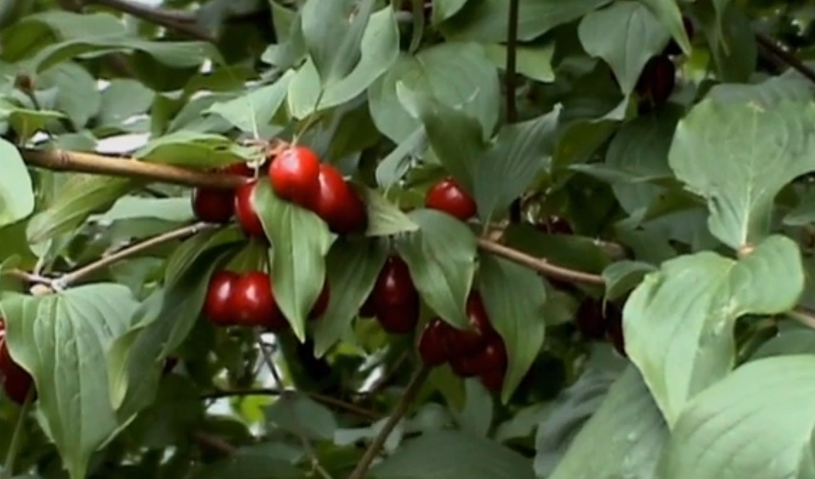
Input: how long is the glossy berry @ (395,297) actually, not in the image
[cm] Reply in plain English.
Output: Roughly 1.7 centimetres.
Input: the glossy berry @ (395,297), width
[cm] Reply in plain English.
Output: 1.0 centimetres wide.
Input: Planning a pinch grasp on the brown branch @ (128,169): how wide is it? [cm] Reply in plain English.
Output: Somewhere near 0.4 centimetres.
